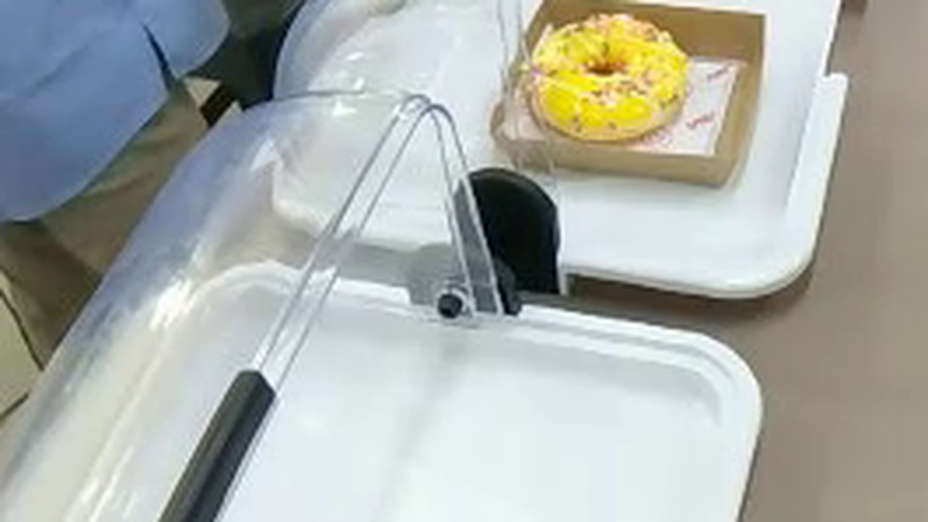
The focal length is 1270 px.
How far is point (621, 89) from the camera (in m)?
0.719
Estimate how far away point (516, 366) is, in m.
0.625
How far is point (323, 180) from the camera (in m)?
0.463
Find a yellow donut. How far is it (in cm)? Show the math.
Location: (604, 75)
Edge pixels: (530, 78), (684, 78)
Size in pixels = 684 - 530 = 154 px
True size ≈ 9.0 cm
Depth = focal length × true size / size in pixels = 1270 × 9.0 / 154 = 74.2 cm
